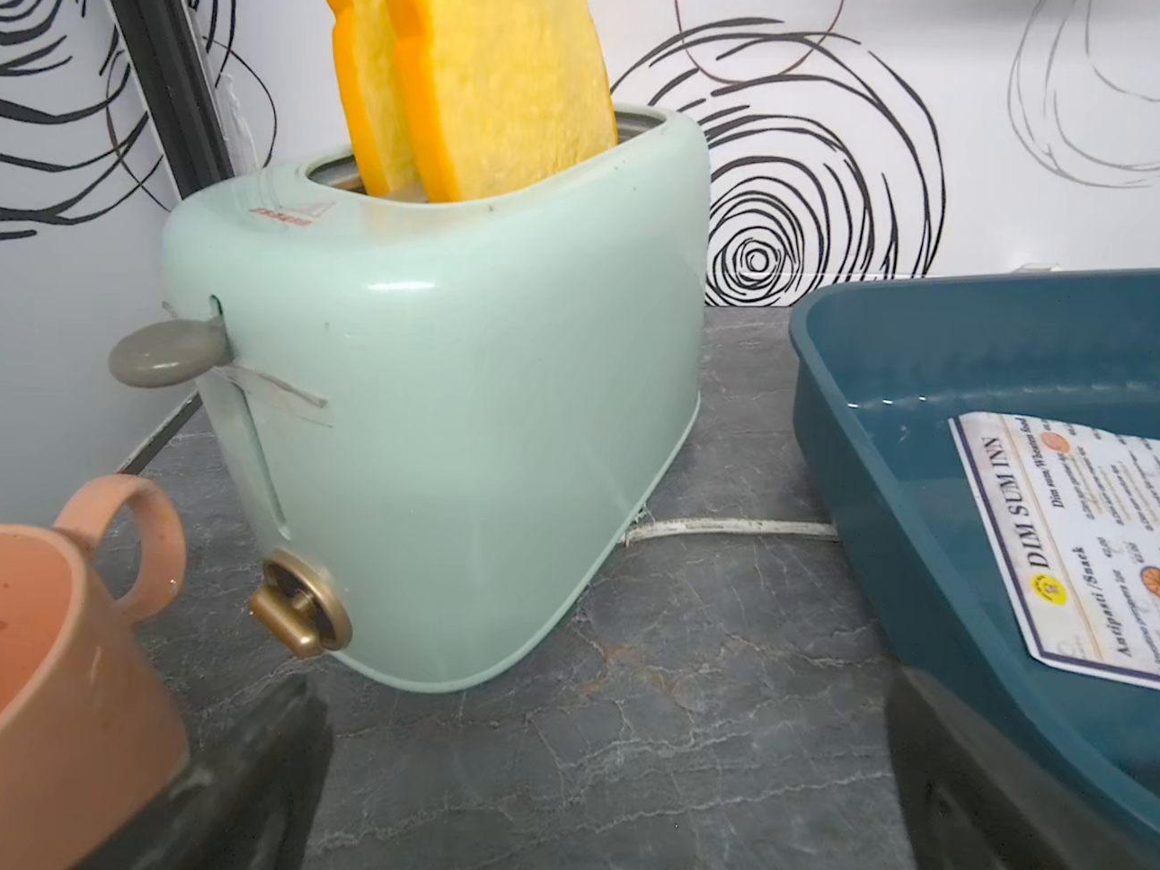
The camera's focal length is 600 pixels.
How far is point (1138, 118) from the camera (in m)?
0.456
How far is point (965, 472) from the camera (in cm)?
30.7
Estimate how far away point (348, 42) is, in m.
0.202
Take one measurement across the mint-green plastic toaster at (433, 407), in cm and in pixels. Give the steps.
True size ≈ 15.4 cm
Edge pixels: (400, 200), (477, 682)
Size in pixels = √((477 - 400)² + (682 - 200)²) = 488 px
